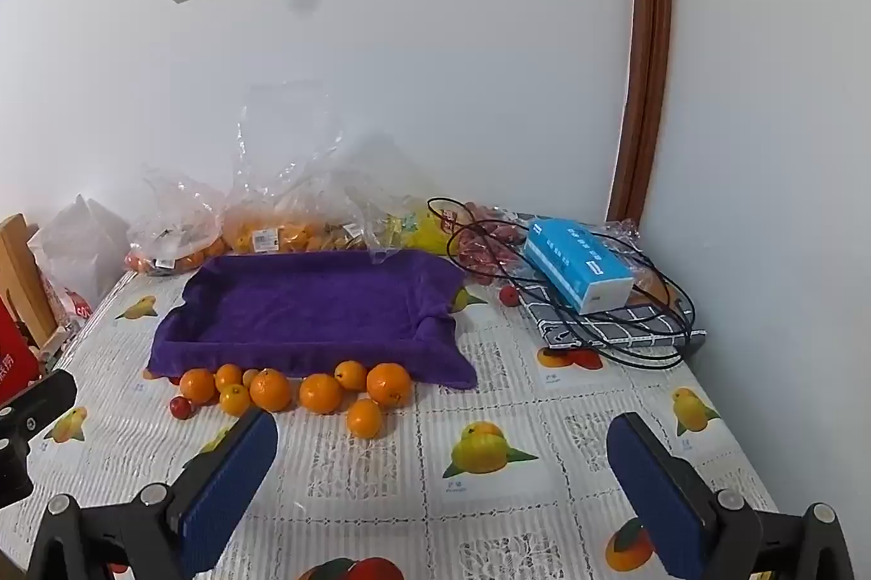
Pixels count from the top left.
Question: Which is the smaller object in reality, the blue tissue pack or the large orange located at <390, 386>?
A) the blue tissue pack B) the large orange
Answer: B

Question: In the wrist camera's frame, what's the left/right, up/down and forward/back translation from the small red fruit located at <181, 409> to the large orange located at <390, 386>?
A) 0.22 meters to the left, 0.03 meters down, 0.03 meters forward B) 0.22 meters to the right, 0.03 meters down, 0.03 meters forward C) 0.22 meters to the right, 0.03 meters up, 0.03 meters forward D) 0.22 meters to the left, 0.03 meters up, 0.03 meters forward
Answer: C

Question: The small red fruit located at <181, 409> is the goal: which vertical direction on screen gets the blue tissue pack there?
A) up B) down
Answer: B

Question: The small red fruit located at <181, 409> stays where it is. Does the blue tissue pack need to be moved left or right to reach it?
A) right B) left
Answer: B

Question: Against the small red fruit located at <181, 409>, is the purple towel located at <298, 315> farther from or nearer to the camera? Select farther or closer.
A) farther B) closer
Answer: A

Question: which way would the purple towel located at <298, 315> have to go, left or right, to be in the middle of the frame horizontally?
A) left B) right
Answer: B

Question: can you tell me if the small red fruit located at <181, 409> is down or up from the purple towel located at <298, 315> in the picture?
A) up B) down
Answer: B

